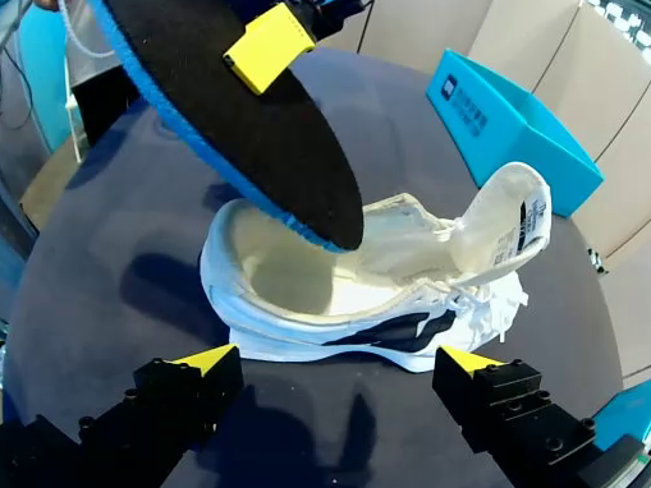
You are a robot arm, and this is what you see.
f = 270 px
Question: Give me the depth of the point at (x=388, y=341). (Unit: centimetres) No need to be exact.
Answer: 17 cm

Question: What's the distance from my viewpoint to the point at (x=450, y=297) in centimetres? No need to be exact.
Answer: 15 cm

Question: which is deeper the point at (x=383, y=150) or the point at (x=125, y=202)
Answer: the point at (x=383, y=150)

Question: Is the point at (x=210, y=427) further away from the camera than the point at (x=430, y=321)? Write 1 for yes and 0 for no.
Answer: 0

